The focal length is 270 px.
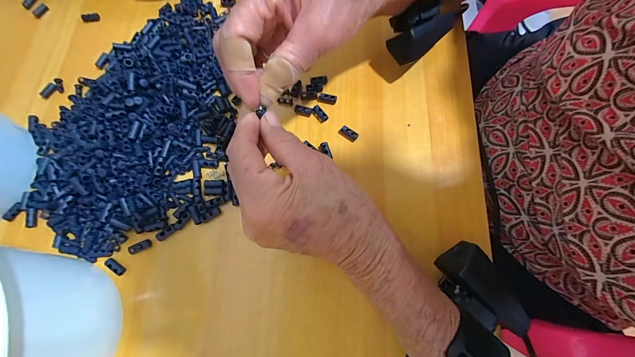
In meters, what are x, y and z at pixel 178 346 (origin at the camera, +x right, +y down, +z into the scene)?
(-0.119, 0.144, 0.232)

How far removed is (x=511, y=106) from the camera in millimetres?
287

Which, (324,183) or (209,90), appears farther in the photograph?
(209,90)

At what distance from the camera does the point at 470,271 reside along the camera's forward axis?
191 millimetres

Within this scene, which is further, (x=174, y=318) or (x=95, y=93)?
(x=95, y=93)

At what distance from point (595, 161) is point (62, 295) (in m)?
0.42

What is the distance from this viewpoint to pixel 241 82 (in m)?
0.18

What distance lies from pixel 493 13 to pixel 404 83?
20.6cm

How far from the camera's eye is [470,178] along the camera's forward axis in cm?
25.9

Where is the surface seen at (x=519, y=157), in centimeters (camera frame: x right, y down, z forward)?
(20.1, -2.1, 27.0)

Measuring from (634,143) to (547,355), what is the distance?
189mm

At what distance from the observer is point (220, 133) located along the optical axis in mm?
280

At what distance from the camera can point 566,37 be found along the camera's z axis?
0.765 feet

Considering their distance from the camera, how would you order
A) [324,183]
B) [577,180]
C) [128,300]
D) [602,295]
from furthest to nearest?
1. [128,300]
2. [577,180]
3. [602,295]
4. [324,183]

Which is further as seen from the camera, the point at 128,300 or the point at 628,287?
the point at 128,300

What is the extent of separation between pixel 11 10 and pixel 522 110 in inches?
24.26

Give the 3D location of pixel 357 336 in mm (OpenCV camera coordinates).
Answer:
(33, 132, 226)

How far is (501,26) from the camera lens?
0.38 metres

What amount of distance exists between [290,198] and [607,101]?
9.72 inches

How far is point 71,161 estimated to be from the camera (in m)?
0.26

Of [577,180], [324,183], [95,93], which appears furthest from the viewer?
[95,93]

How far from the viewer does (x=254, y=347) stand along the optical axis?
0.23m

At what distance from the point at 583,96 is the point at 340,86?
0.676 feet
